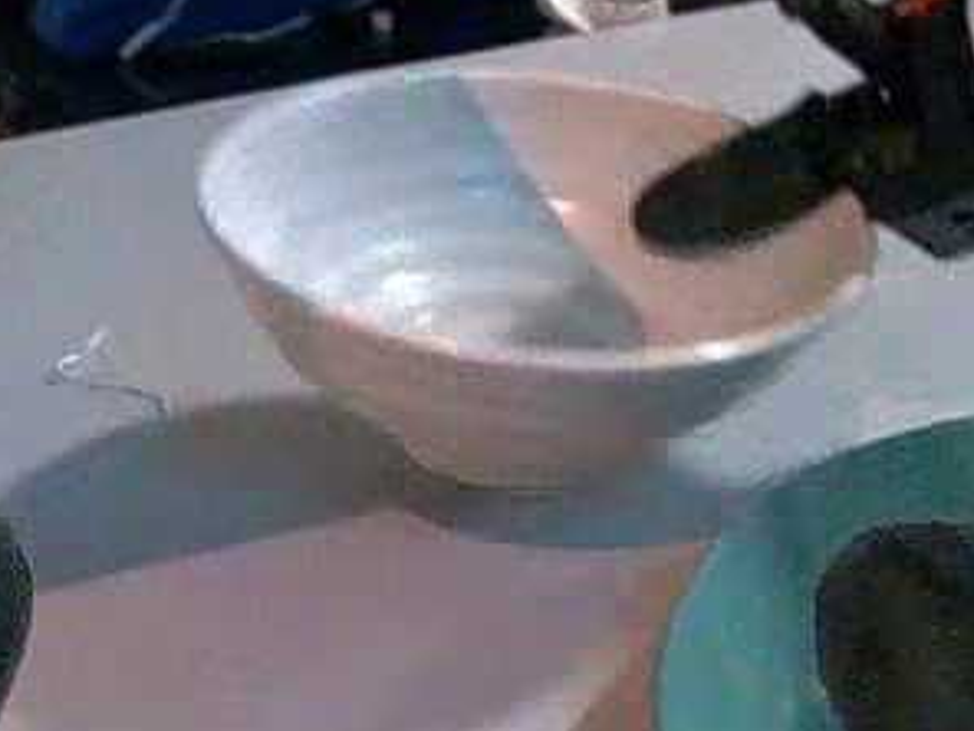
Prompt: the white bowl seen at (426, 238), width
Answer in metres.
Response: roughly 0.145 m

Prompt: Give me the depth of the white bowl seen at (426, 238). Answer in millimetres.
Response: roughly 389 mm

